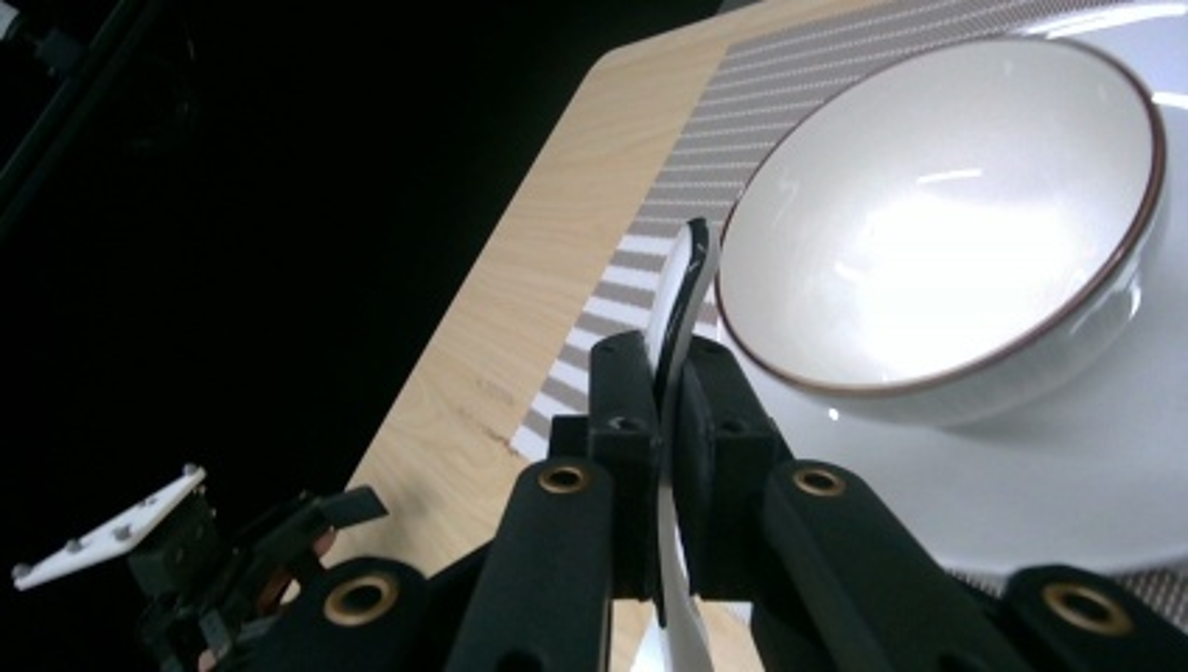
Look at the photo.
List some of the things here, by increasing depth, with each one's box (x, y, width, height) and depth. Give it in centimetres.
- white plate: [720, 3, 468, 577]; 15.8 cm
- striped placemat: [513, 0, 675, 630]; 35.9 cm

